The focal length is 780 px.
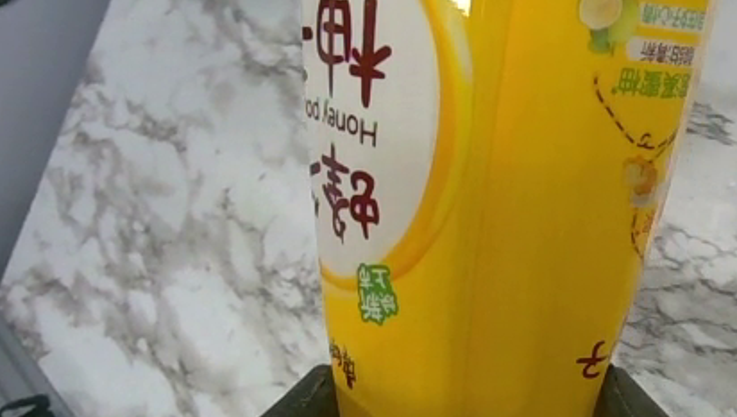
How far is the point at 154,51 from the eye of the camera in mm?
647

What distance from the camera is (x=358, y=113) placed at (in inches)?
4.22

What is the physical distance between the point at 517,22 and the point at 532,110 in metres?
0.011

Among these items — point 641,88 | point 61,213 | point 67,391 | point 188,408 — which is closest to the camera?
point 641,88

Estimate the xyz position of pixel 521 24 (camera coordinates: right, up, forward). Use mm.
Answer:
(18, 22, 93)

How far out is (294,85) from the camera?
20.54 inches

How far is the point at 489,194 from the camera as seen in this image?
10.1 centimetres

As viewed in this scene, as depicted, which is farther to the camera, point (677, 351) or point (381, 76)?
point (677, 351)

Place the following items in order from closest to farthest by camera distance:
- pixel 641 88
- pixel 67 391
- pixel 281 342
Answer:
pixel 641 88 → pixel 281 342 → pixel 67 391

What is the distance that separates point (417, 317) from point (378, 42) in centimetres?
3.8

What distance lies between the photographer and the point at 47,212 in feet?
2.348

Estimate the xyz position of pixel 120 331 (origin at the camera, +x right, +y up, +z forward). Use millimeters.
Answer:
(-179, -92, 603)

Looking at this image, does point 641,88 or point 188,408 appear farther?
point 188,408

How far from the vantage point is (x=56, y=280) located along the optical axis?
0.684m

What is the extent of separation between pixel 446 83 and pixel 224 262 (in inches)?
17.75

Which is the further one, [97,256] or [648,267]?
[97,256]

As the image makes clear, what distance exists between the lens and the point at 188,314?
55.0cm

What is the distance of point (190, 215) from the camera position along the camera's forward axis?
57.1cm

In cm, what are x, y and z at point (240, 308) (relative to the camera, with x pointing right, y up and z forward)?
(-7.9, -6.5, 51.3)

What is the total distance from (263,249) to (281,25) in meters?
0.150

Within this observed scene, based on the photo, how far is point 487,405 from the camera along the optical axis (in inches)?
4.48
